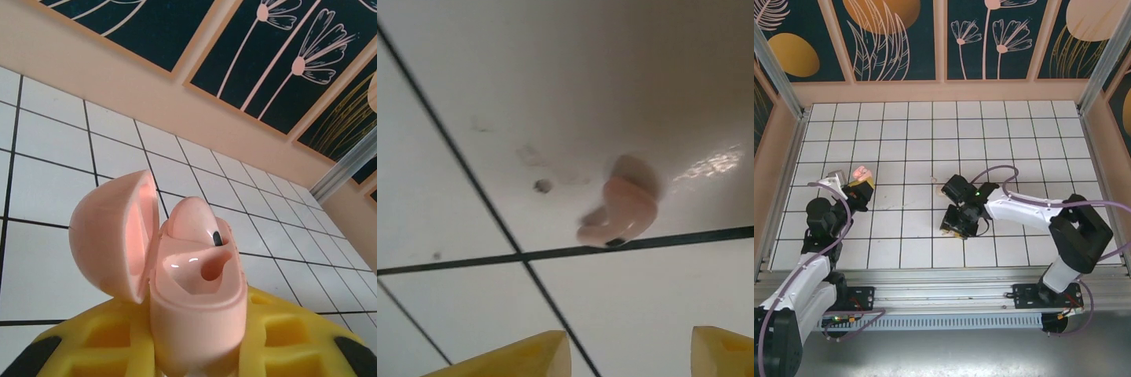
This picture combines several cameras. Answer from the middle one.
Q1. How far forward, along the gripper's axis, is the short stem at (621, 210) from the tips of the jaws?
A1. ~32 millimeters

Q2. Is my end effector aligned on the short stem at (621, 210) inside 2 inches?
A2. Yes

